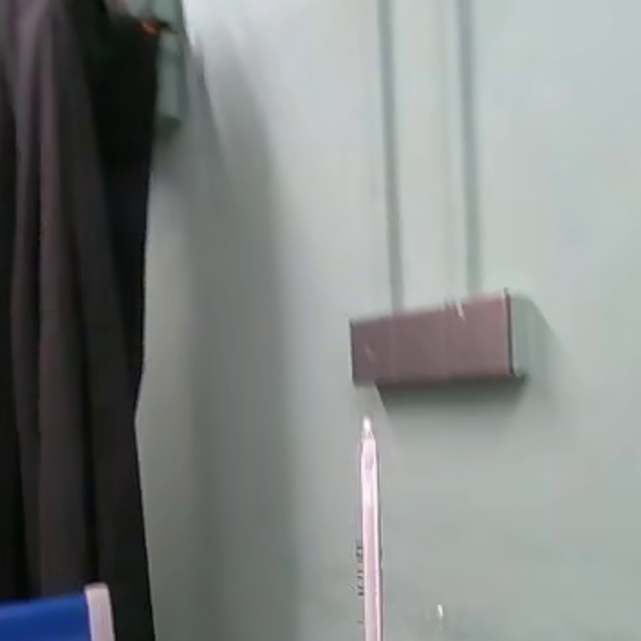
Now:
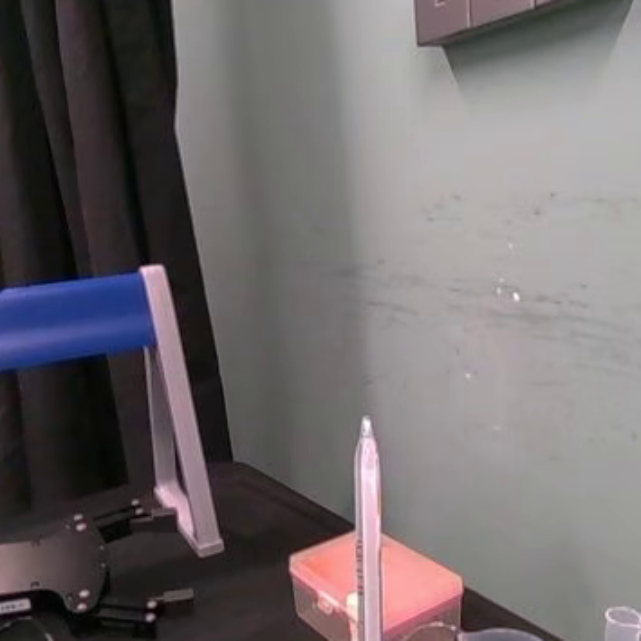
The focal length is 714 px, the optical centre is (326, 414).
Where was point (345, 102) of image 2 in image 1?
[291, 412]
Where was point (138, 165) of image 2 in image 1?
[96, 461]
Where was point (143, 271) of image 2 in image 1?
[88, 593]
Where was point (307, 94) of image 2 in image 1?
[258, 399]
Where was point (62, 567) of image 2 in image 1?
out of view
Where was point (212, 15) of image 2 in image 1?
[180, 318]
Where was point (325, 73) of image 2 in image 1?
[275, 385]
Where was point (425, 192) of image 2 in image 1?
[358, 502]
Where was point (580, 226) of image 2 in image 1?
[492, 558]
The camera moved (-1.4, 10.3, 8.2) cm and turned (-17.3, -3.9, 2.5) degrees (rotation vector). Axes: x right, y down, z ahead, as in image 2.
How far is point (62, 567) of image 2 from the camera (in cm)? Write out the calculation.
In image 1: out of view, so can't triangulate
Depth by eye: about 45.6 cm
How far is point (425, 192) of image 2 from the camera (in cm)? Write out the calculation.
In image 1: (358, 502)
Lens distortion: small
Corrected for the turn = (358, 502) rotated by (17.3, 3.9, -2.5) degrees = (407, 282)
Shift in y = 282 - 192 = 90 px
Pixels from centre = 282 - 414 = -132 px
Depth = (focal length * move down - pixels from centre * move ahead) / shift = (714 * 10.3 - (-132) * 8.2) / 90 = (7354.2 - (-1082.4)) / 90 = 8436.6 / 90 = 93.7 cm
